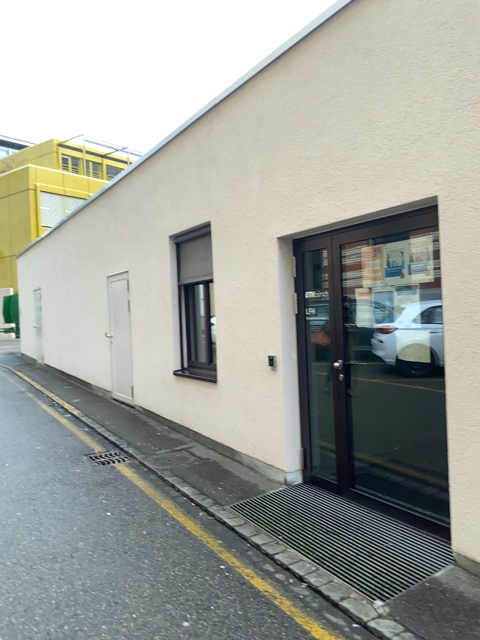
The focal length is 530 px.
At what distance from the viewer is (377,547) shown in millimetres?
3381

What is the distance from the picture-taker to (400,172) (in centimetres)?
336

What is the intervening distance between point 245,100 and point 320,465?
10.9 ft

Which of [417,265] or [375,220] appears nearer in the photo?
[417,265]

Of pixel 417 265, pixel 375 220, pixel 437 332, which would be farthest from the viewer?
pixel 375 220

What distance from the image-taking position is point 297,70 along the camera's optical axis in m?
4.20

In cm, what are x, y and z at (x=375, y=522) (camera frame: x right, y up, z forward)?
(94, -145, 369)

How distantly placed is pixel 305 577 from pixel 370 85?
124 inches

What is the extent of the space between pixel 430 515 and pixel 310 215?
7.56 ft

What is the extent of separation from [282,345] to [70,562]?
2355mm

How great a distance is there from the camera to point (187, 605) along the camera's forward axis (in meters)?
2.90

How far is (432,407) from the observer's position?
340 centimetres

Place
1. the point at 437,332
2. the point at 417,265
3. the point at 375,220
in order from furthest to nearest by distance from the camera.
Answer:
the point at 375,220
the point at 417,265
the point at 437,332

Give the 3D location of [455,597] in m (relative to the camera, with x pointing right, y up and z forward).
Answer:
(1.16, -1.53, 2.86)

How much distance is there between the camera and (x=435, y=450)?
335cm

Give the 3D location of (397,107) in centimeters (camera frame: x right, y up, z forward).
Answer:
(100, 130, 337)

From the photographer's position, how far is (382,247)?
3.81 meters

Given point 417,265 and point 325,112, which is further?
point 325,112

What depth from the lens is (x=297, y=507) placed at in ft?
13.4

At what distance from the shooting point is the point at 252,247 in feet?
16.1

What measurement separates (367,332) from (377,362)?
9.4 inches

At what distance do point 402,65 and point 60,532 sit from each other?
12.8ft
